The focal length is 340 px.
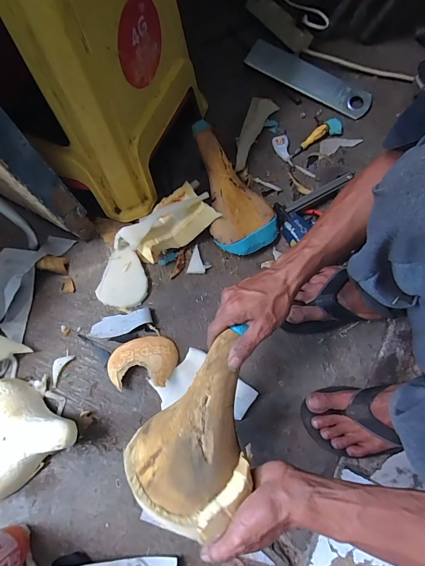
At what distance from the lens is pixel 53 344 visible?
0.632 metres

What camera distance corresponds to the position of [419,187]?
0.247 m

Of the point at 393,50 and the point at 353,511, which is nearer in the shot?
the point at 353,511

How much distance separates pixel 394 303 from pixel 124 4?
53.1cm

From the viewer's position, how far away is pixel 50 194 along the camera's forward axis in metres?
0.561

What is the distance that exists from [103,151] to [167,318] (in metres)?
0.314

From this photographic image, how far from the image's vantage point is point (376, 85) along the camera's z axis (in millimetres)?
822

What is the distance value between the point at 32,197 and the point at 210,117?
45.4 cm

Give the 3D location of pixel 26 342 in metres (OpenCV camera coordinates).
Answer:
(-0.345, 0.111, 0.626)

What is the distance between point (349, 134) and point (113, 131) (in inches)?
21.26

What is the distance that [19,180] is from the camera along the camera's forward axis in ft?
1.621

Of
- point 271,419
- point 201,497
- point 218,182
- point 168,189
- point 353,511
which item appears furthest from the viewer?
point 168,189

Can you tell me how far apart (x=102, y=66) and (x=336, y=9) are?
2.188 feet

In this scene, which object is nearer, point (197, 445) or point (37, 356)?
point (197, 445)

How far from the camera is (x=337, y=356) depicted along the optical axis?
2.046 feet

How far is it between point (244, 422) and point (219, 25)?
957 mm

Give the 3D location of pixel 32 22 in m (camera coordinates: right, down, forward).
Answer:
(-0.199, -0.289, 0.373)

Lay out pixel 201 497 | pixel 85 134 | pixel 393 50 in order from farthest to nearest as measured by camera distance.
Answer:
pixel 393 50
pixel 85 134
pixel 201 497

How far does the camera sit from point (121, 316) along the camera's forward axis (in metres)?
0.644

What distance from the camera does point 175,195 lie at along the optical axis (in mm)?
679

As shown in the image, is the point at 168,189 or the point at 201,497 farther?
the point at 168,189

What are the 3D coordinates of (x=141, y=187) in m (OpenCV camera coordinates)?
(-0.141, -0.189, 0.666)

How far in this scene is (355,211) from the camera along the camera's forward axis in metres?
0.414
